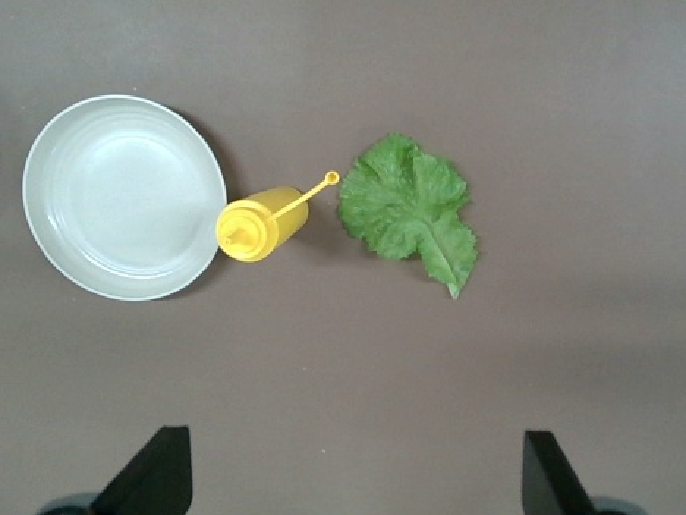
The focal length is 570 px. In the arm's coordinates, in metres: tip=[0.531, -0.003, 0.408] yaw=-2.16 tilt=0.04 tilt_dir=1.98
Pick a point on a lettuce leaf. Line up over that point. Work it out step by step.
Lettuce leaf: pixel (403, 194)
Spot straight below the gripper: (393, 239)
Error right in the picture ≈ 0.011 m
Error up in the picture ≈ 0.042 m
Picture right, in the arm's axes = (cos(yaw), sin(yaw)) = (cos(-2.16), sin(-2.16)) = (-0.556, -0.831)
Picture up, in the arm's axes = (-sin(yaw), cos(yaw)) = (0.831, -0.556)
Move = error right * picture right + error up * picture up = 0.011 * (-0.556, -0.831) + 0.042 * (0.831, -0.556) = (0.029, -0.032) m
Target = tip + move = (0.531, -0.003) + (0.029, -0.032) = (0.560, -0.035) m
Length of the move = sqrt(0.029^2 + (-0.032)^2) = 0.043 m
Lined up to begin with (within 0.02 m)? 0.043 >= 0.02, so no
